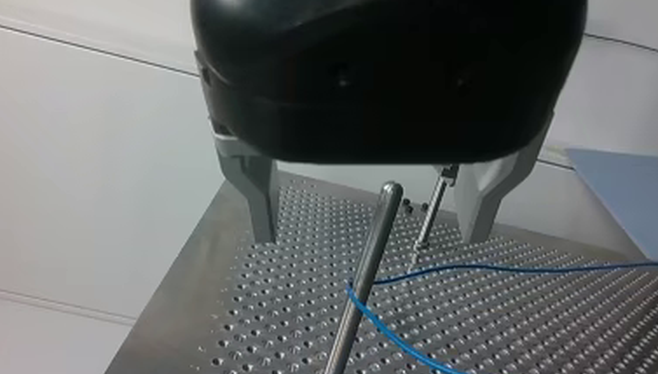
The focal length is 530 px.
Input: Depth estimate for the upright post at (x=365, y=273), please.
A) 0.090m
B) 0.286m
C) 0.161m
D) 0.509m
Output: B
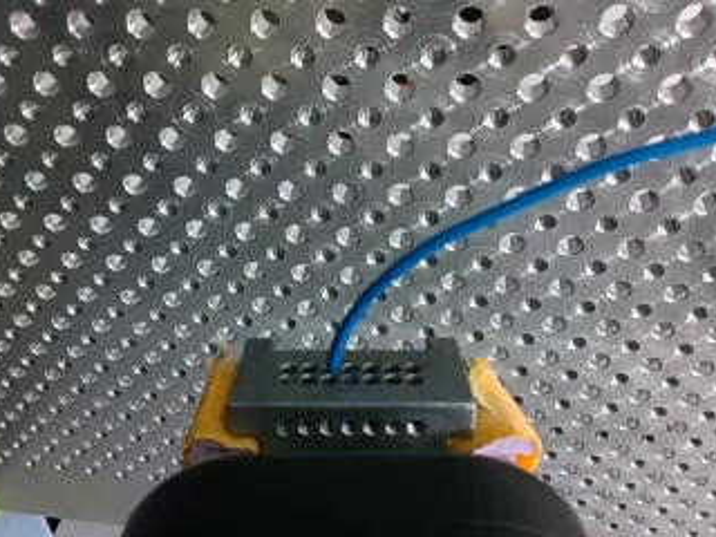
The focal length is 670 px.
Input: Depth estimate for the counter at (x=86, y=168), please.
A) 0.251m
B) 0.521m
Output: A
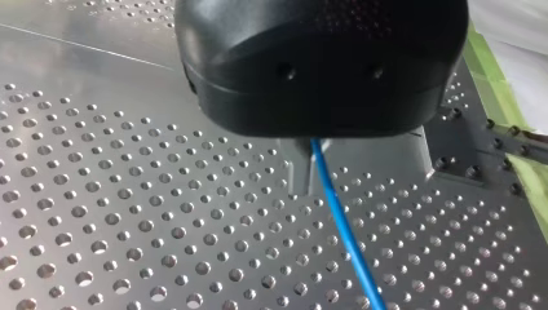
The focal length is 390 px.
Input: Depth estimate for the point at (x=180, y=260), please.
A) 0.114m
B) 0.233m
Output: B
